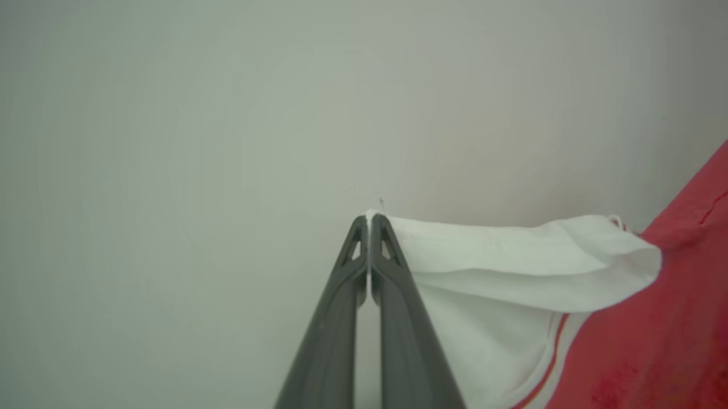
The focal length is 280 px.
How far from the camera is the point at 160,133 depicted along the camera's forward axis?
281 millimetres

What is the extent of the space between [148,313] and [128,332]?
3.0 centimetres

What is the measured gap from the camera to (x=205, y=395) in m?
0.325

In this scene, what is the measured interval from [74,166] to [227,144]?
0.481 feet

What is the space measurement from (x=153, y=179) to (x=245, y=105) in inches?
4.85

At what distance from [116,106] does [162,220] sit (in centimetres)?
12.5

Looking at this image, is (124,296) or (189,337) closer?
(124,296)

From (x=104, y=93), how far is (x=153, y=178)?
9.7 cm

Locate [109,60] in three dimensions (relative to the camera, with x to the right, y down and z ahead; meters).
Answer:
(-0.253, -0.157, 0.261)

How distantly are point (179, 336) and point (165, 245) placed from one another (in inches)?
4.21

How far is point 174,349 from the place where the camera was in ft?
0.979

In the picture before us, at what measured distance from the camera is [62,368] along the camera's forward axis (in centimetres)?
26.8

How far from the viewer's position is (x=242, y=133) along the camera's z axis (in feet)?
1.014

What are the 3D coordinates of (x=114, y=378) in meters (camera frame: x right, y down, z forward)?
(-0.269, 0.175, 0.283)

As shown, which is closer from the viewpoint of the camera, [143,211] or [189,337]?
[143,211]

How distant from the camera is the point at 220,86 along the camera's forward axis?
294 millimetres

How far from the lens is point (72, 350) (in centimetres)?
26.6

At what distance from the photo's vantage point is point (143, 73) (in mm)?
271

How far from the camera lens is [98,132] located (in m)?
0.265

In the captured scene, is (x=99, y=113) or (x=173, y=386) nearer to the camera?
(x=99, y=113)

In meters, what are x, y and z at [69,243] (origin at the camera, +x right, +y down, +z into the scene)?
(-0.279, 0.025, 0.248)
